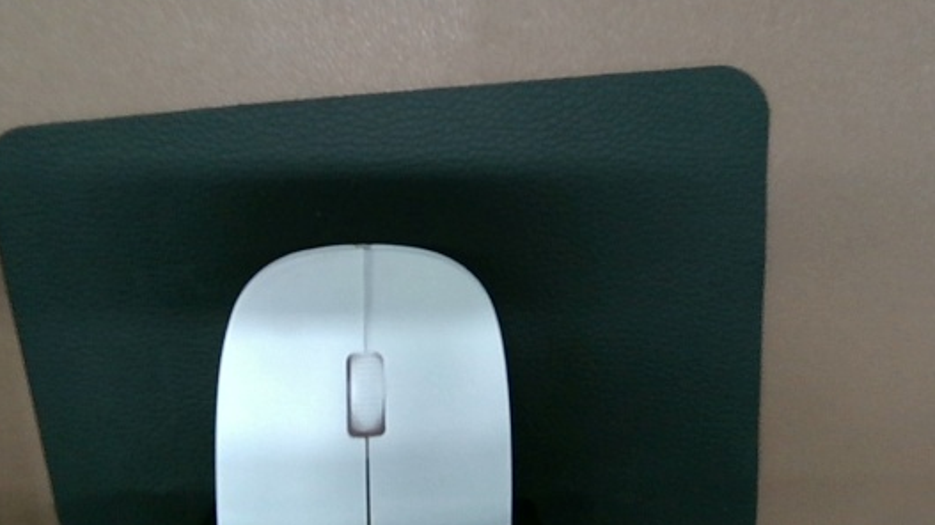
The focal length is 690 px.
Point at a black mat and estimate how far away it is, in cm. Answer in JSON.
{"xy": [623, 282], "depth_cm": 14.8}
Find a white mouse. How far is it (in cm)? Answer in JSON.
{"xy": [366, 407], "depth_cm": 12.9}
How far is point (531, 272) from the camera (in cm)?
14.7
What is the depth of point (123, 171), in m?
0.140
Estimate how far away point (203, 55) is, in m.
0.136
